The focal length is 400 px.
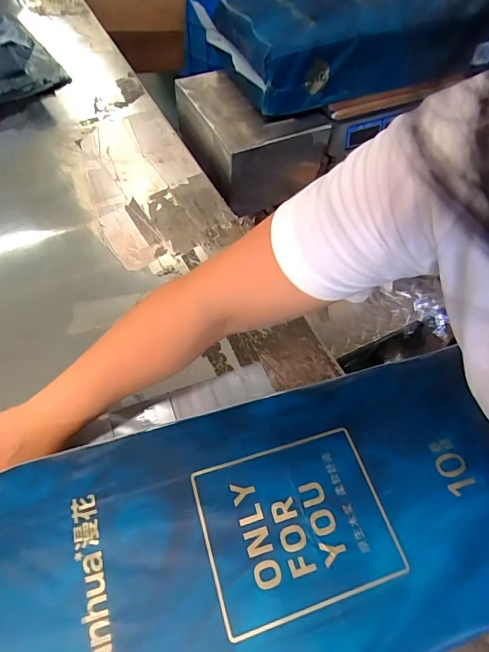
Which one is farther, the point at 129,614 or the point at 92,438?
the point at 92,438

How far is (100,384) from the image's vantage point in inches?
14.45

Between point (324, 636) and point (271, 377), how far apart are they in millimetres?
278

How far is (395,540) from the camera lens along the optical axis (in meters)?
0.333

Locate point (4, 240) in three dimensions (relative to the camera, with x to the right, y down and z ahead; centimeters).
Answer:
(-96.4, -34.3, 161.7)

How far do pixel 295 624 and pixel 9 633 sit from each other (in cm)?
20.5

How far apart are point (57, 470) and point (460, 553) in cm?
34.3

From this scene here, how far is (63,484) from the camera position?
33.8cm

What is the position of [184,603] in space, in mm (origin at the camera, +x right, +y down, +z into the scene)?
(-45, 206, 299)

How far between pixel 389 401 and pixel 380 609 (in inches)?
6.92

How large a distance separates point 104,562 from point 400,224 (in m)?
0.329

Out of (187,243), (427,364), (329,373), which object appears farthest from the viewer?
(187,243)

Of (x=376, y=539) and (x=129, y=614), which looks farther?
(x=376, y=539)

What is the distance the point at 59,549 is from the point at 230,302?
23.7 centimetres

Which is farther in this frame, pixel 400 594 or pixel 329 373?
pixel 329 373

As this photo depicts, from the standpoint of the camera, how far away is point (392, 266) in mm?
283

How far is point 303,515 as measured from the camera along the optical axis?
339 millimetres

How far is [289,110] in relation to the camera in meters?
0.704

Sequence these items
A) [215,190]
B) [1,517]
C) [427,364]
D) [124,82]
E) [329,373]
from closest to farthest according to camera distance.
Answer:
[1,517] < [427,364] < [329,373] < [215,190] < [124,82]

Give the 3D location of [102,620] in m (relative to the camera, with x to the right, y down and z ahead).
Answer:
(-0.103, 0.214, 0.292)

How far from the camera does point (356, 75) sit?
0.694m

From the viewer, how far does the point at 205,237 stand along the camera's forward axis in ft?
2.085

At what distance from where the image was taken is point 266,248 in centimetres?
33.1
